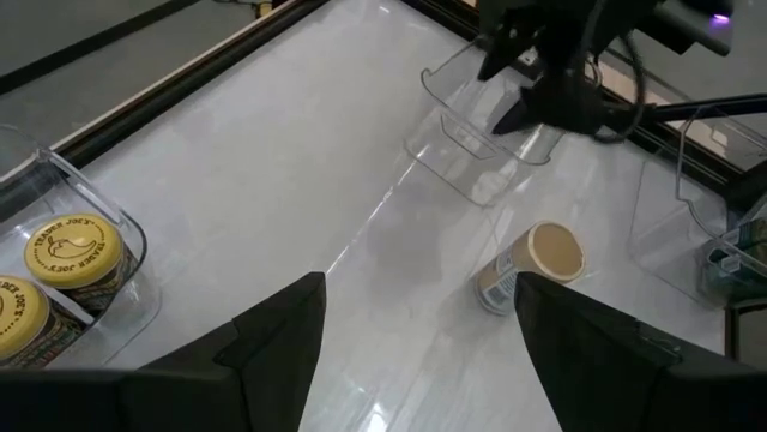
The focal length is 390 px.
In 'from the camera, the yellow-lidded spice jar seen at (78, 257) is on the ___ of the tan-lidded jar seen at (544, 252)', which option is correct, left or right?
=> Left
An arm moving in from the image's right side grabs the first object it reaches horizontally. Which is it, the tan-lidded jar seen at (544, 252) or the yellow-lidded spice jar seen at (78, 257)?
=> The tan-lidded jar
